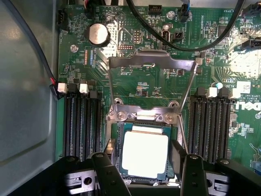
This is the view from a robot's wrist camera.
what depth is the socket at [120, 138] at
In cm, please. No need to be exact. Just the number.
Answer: 16
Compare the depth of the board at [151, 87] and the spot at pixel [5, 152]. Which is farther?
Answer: board at [151, 87]
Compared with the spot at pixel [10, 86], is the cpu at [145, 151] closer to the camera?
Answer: No.
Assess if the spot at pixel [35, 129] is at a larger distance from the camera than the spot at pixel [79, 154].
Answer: No.
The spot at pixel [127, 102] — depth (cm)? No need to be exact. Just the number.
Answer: 16
